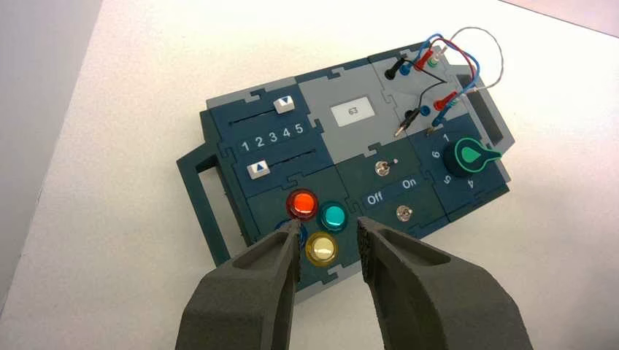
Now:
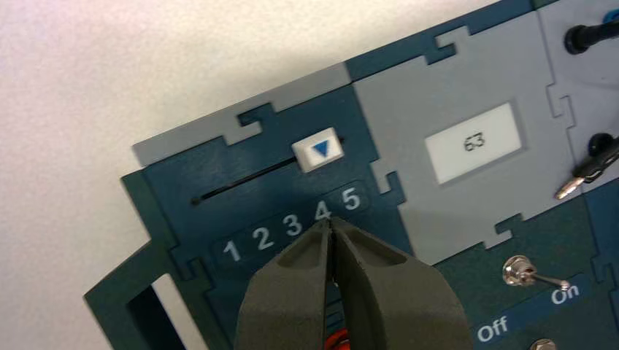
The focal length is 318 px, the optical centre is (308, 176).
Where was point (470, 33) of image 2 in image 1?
[345, 69]
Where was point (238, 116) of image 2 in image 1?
[250, 92]
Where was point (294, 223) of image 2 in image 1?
[274, 136]
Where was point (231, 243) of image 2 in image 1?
[245, 142]
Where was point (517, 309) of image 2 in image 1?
[386, 189]
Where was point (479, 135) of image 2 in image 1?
[355, 108]
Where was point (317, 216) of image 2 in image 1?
[284, 134]
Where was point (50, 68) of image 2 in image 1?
[145, 93]
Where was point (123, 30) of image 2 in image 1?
[185, 78]
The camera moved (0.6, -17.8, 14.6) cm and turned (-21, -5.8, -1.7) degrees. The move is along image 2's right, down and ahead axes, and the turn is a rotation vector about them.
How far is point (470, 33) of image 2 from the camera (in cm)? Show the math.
Same point in image 1: (345, 69)
Lens distortion: small
Corrected for the turn = (345, 69) rotated by (21, 5.8, 1.7) degrees = (397, -89)
Shift in y = -89 - 33 = -122 px
Pixels from centre = -89 - 176 = -265 px
Depth = (focal length × move down - pixels from centre × move ahead) / shift = (318 × (-17.8) - (-265) × 14.6) / (-122) = (-5660.4 - (-3869)) / (-122) = -1791.4 / (-122) = 14.7 cm
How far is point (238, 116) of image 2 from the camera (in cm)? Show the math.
Same point in image 1: (250, 92)
Lens distortion: small
Corrected for the turn = (250, 92) rotated by (21, 5.8, 1.7) degrees = (280, -53)
Shift in y = -53 - 116 = -169 px
Pixels from centre = -53 - 176 = -229 px
Depth = (focal length × move down - pixels from centre × move ahead) / shift = (318 × (-17.8) - (-229) × 14.6) / (-169) = (-5660.4 - (-3343.4)) / (-169) = -2317 / (-169) = 13.7 cm
